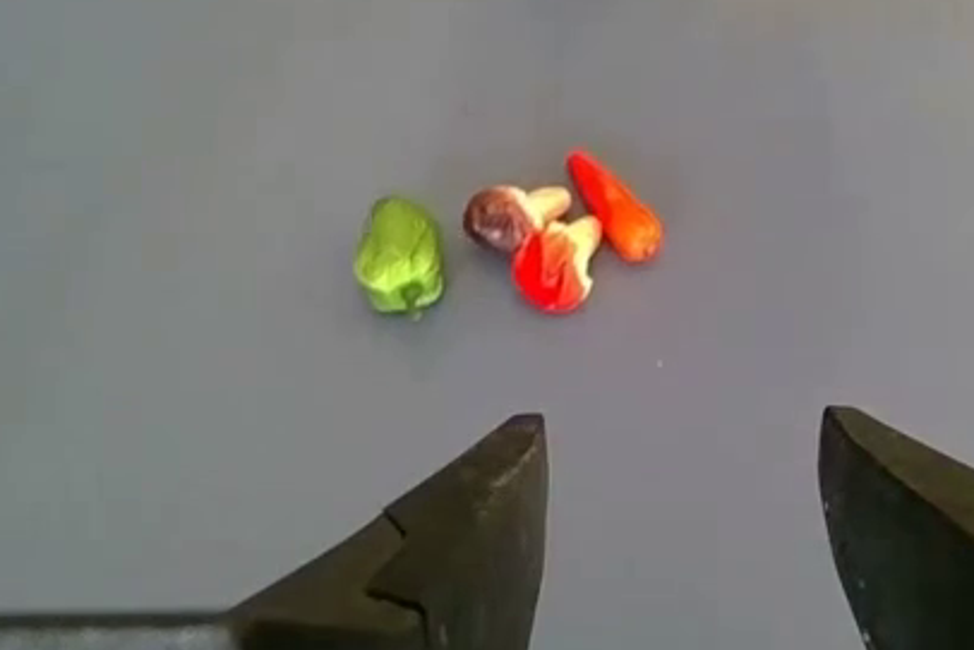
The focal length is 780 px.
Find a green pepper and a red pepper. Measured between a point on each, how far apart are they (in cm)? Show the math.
Green pepper: pixel (397, 262), depth ~ 24.0 cm
Red pepper: pixel (632, 224), depth ~ 25.3 cm
Difference in the image plane ~ 7.4 cm
Depth difference = 25.3 - 24.0 = 1.3 cm
Straight-line distance = sqrt(difference in the image plane**2 + depth difference**2) = sqrt(7.4**2 + 1.3**2) = 7.5 cm
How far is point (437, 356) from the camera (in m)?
0.24
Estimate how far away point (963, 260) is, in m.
0.26
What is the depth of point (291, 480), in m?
0.22
